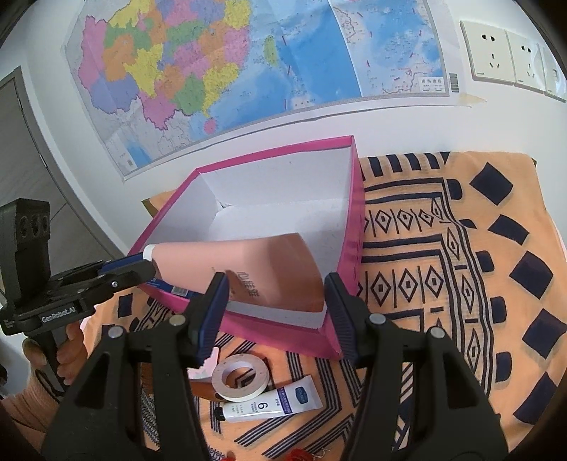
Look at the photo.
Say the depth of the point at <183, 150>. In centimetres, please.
44.4cm
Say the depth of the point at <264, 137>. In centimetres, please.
35.6cm
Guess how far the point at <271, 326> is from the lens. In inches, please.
5.0in
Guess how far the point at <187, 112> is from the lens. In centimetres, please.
36.5cm
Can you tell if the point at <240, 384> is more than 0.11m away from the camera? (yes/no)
yes
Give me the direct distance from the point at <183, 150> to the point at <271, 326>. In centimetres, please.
44.3cm
